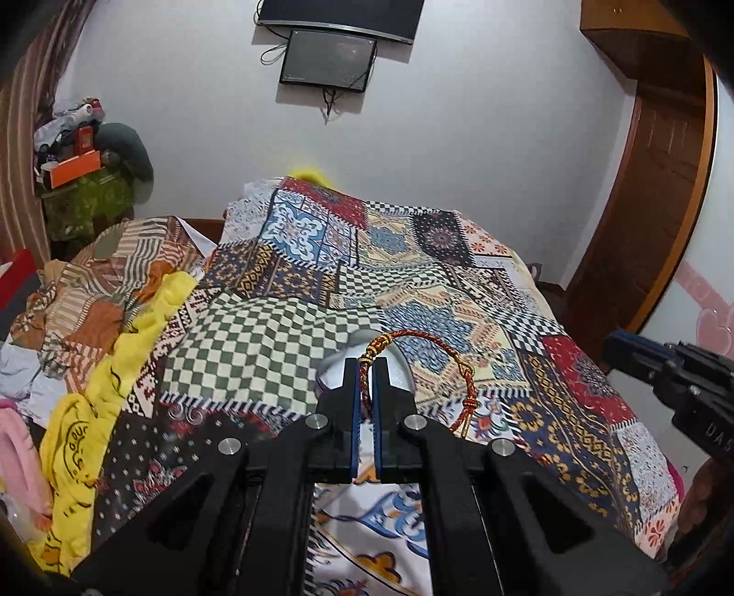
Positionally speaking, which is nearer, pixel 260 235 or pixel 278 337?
pixel 278 337

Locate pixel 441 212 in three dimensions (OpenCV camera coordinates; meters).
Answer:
(0.228, -0.256, 0.831)

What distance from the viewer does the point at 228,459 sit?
5.8 centimetres

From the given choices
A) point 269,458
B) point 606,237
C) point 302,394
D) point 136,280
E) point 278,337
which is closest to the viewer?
point 269,458

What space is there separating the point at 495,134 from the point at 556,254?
109.2 cm

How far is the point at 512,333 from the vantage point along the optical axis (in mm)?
368

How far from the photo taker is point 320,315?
0.393m

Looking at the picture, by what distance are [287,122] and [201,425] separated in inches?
52.96

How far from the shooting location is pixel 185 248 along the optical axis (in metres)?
0.755

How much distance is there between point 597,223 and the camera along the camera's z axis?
157.6 centimetres

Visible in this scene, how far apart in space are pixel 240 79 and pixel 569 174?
2047 millimetres

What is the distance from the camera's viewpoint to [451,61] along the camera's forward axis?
39.67 inches

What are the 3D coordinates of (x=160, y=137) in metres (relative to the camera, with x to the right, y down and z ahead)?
(-1.090, -0.829, 1.005)

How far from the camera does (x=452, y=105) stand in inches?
45.66

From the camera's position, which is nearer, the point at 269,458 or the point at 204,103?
the point at 269,458

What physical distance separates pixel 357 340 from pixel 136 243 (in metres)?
0.859

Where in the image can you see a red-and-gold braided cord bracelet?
[415,355]

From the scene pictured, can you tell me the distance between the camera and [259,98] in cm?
103.0
